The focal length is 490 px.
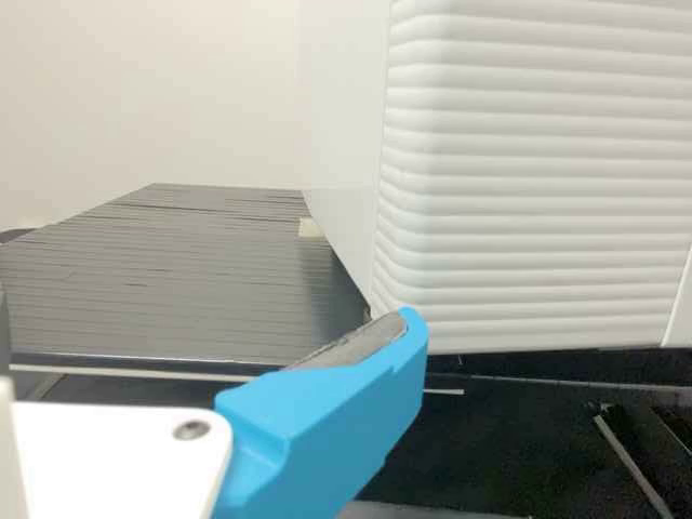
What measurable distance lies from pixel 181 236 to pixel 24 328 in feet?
0.79

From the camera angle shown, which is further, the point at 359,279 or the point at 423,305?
the point at 359,279

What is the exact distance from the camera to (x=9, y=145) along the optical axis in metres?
0.89

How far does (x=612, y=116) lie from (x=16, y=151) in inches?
39.74

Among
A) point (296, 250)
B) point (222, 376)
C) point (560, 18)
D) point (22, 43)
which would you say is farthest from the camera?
point (22, 43)

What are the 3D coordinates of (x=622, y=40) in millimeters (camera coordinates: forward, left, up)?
(174, -98, 77)

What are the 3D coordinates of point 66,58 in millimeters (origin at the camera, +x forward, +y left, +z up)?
(842, 480, 344)

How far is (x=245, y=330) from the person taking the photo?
1.039ft

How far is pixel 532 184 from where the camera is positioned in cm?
18.9

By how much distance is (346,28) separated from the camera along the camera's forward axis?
0.943 feet

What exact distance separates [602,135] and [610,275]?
60 mm

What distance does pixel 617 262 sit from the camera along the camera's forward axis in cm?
20.6

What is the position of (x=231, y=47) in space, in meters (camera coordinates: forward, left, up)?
(0.825, 0.191, 0.356)

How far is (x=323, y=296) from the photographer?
14.88 inches

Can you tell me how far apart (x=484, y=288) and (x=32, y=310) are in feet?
0.99

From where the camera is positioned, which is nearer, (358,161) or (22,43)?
(358,161)

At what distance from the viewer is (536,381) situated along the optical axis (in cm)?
27.2

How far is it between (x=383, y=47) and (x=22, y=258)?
15.47 inches

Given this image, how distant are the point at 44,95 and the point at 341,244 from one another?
805mm

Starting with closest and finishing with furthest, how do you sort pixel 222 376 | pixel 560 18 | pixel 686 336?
pixel 560 18, pixel 686 336, pixel 222 376

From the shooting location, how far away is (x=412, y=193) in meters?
0.19

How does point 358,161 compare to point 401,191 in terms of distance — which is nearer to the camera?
point 401,191

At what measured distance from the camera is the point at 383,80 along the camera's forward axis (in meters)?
0.21
